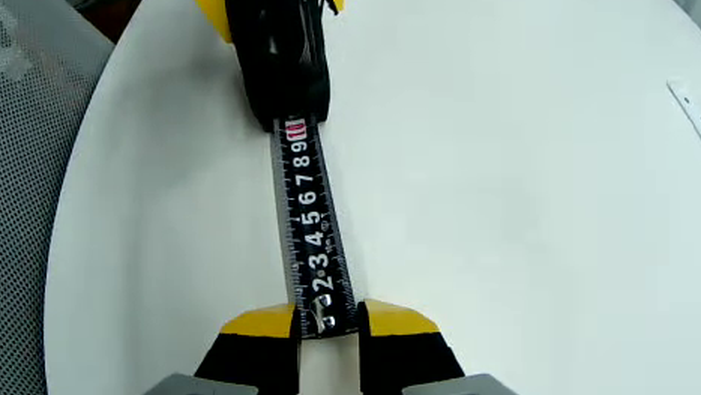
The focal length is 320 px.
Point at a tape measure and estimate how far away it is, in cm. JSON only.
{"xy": [320, 289], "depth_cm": 12.1}
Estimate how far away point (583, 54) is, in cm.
21.2
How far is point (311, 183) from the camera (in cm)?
14.7
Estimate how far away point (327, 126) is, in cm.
18.1
